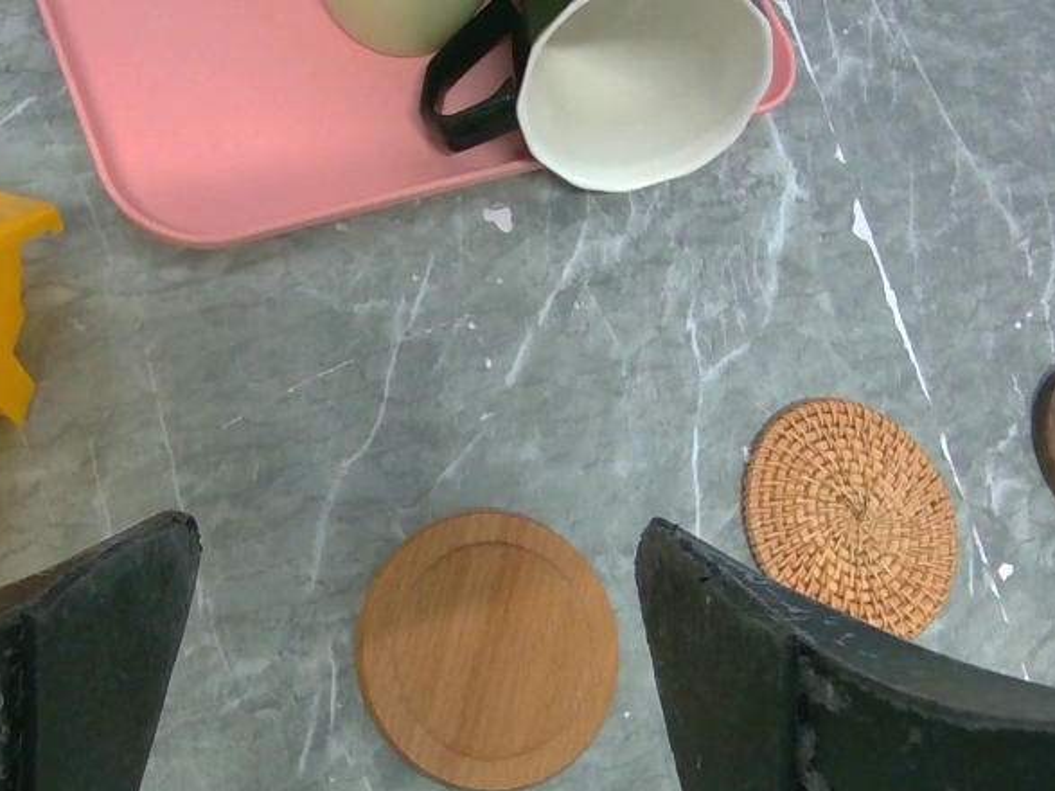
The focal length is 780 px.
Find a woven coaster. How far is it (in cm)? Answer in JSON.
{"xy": [845, 495], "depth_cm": 30.9}
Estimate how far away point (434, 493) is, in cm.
27.2
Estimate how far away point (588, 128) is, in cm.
29.5
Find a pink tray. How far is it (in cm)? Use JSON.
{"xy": [257, 135], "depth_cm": 28.7}
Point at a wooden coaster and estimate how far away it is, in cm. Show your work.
Pixel: (486, 639)
Endpoints: (358, 652), (617, 652)
Span in pixels = 617 - 358 = 259 px
Actual span ≈ 8.9 cm
Depth = focal length × actual span / span in pixels = 780 × 8.9 / 259 = 26.8 cm
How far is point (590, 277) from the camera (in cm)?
31.1
